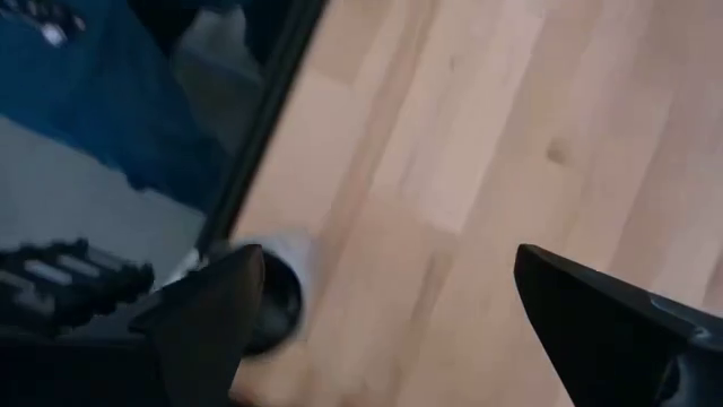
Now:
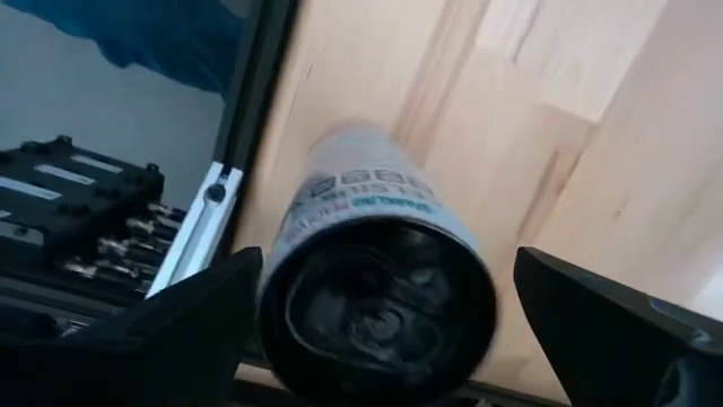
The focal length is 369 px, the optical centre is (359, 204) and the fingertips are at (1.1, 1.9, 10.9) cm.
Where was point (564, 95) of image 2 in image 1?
[434, 213]
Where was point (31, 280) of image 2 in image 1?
[37, 334]
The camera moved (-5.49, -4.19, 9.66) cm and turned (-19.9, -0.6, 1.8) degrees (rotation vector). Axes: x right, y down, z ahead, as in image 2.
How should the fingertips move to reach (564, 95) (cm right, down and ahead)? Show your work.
Match in image 1: (434, 213)
Lens distortion: small
Without the rotation = (434, 213) rotated by (19.9, 0.6, -1.8) degrees = (440, 78)
Parallax in x = 440 - 564 = -124 px
Pixels from centre = 440 - 359 = 81 px
Depth = (focal length × move right - pixels from centre × move ahead) / parallax = (369 × (-5.49) - 81 × 9.66) / (-124) = (-2025.81 - 782.46) / (-124) = -2808.27 / (-124) = 22.6 cm
Right of the camera = (x - centre x) × depth / focal length = (564 - 359) × 22.6 / 369 = 12.6 cm
Down from the camera = (y - centre y) × depth / focal length = (95 - 204) × 22.6 / 369 = -6.7 cm
Offset = (right, down, depth) - fingertips = (12.6, -6.7, 22.6) - (1.1, 1.9, 10.9) = (11.5, -8.6, 11.7) cm
Would closing now pinch that exact spot? no
